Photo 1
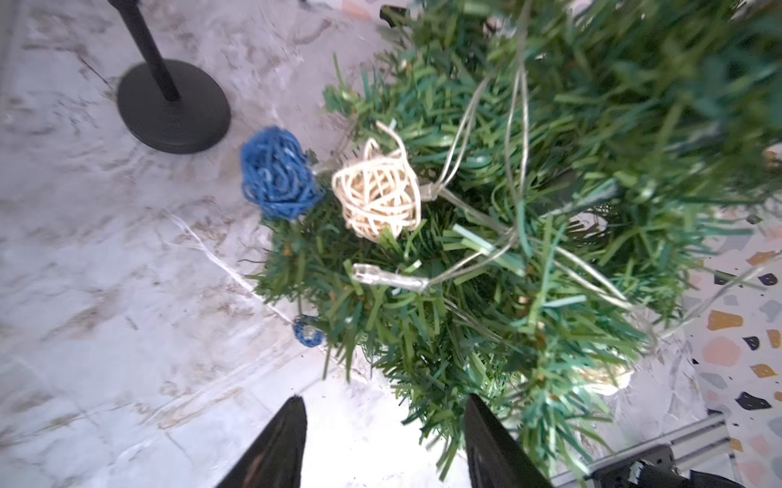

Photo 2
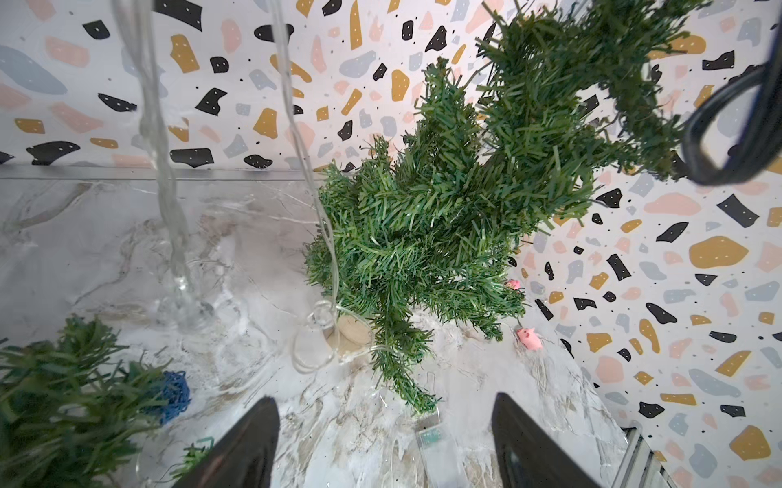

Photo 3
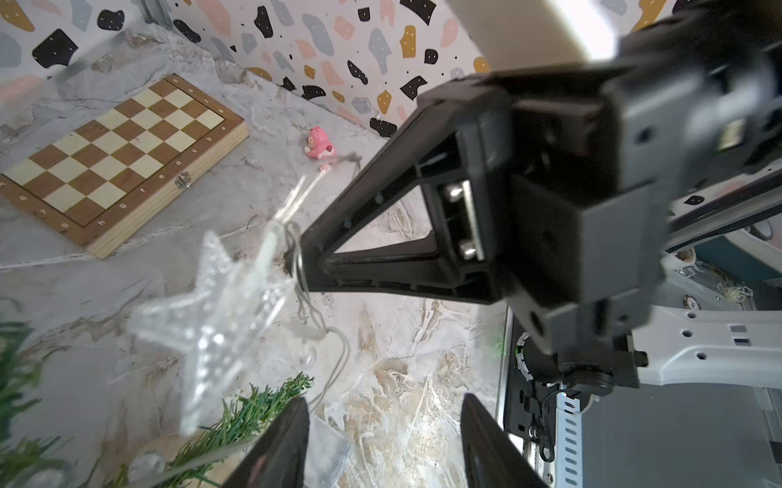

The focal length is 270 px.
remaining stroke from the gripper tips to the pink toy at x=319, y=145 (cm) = 39
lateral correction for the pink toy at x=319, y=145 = left
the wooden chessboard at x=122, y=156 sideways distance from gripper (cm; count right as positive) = -32
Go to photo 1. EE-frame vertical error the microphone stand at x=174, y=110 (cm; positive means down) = -8
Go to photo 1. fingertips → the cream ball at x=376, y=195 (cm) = 7
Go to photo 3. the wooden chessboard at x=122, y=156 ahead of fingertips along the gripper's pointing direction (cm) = 29
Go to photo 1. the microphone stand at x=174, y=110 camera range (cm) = 32
